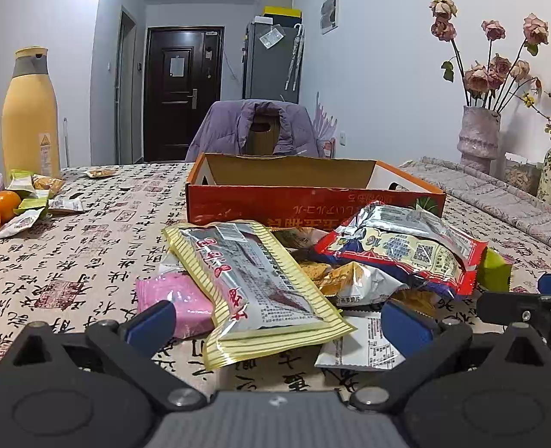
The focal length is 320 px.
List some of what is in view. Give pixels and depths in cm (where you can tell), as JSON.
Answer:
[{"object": "red-edged foil bag", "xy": [407, 247], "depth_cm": 25.2}, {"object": "white sachet", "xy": [364, 346], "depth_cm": 19.8}, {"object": "yellow bottle", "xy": [30, 117], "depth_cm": 48.7}, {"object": "open red box", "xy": [312, 204], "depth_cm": 35.7}, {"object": "yellow-edged silver packet", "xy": [256, 281], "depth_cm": 21.6}, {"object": "pink packet", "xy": [178, 299]}]

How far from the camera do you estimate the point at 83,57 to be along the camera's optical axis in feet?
7.018

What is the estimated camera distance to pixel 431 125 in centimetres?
120.6

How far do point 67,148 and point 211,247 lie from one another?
2.873 m

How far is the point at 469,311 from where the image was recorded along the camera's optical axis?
0.826ft

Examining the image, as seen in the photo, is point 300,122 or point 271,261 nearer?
point 271,261

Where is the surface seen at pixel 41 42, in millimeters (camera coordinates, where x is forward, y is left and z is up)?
(1950, 2085, 1605)

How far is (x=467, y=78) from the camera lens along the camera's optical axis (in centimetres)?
65.5

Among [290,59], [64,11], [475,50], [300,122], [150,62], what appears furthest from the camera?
[150,62]

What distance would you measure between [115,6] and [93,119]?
128.8cm

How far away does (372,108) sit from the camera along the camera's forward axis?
1.693 metres

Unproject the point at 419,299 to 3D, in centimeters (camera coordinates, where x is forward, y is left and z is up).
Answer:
(25.4, -12.5, -6.5)

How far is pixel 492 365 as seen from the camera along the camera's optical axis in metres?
0.062

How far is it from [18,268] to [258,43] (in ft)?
10.450

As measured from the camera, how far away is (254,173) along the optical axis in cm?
56.2

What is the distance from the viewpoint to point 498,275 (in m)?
0.247

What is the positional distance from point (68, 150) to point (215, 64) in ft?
9.126

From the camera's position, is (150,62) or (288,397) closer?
(288,397)
